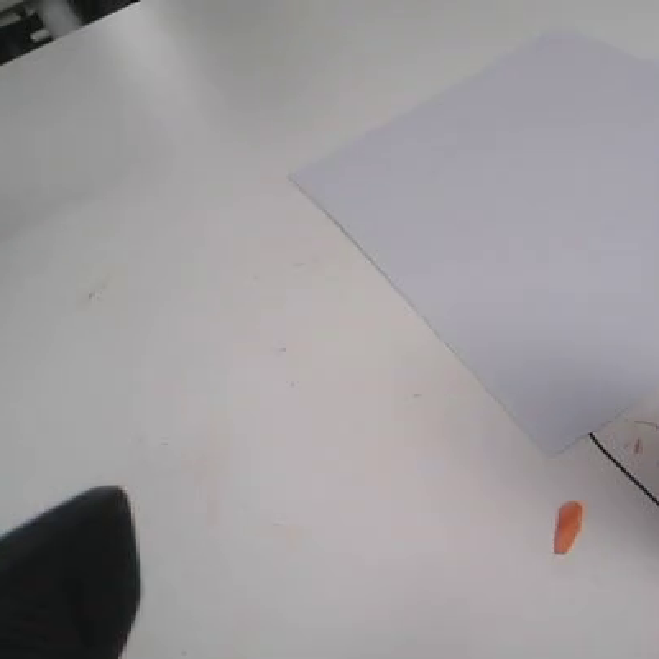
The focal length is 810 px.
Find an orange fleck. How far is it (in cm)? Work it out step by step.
Location: (571, 526)
Endpoints: (564, 554), (572, 500)
Size in pixels = √((572 − 564)² + (554 − 500)²) = 55 px
Real size ≈ 2.0 cm
Distance from the camera = focal length × real size ÷ size in pixels = 810 × 2.0 ÷ 55 = 29.5 cm
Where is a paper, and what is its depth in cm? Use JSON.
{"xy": [551, 230], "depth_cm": 40.1}
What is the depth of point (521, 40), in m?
0.563
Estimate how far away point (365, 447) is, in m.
0.333
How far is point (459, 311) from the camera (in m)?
0.377
